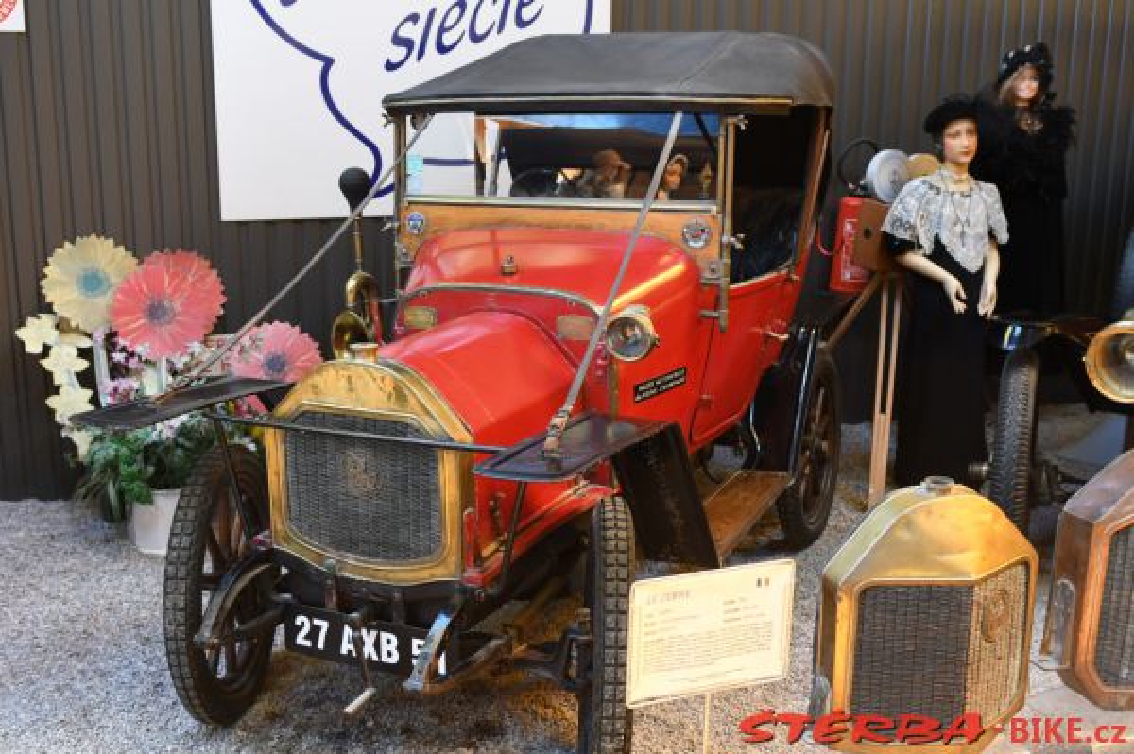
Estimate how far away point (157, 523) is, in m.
4.453
